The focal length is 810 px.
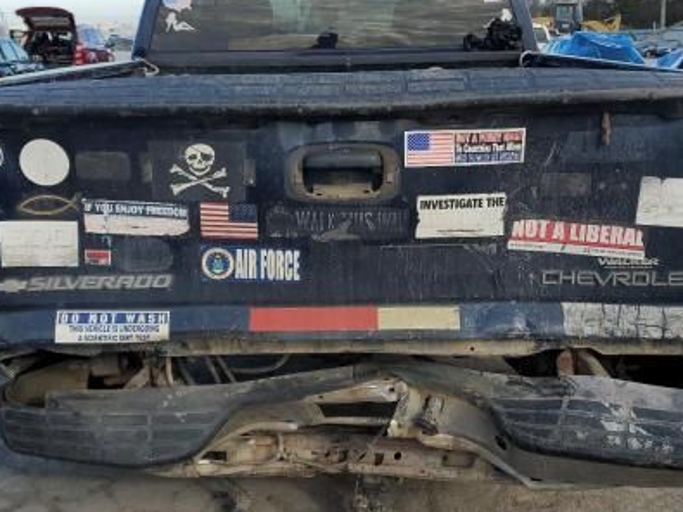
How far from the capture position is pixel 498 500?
124 inches

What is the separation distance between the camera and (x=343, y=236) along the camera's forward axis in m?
2.41

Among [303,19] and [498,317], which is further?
[303,19]

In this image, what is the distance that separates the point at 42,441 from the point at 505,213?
63.3 inches

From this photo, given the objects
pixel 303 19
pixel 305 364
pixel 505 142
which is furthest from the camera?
pixel 303 19

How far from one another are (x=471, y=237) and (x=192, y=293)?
2.82ft

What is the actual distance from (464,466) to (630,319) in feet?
2.33

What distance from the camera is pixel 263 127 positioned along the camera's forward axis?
7.73 feet

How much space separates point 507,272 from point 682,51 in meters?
12.7

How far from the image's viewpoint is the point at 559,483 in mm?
2422

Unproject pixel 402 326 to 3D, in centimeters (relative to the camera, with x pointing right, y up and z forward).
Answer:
(18, -21, 244)

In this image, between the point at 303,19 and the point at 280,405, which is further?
the point at 303,19

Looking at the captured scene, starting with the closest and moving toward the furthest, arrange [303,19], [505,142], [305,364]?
1. [505,142]
2. [305,364]
3. [303,19]

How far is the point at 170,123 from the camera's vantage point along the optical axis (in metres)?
2.36

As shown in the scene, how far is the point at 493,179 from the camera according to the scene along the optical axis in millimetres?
2373

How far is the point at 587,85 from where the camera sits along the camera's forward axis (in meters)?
2.32

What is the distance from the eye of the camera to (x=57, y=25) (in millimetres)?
20212

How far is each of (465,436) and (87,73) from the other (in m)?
2.39

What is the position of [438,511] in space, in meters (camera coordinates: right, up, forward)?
(0.37, -0.97, 3.08)

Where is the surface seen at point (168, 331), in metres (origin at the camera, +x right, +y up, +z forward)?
(-0.53, -0.23, 2.46)

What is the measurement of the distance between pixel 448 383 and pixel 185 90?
1.18m

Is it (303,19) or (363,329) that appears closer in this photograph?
(363,329)

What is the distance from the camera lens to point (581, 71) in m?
2.58
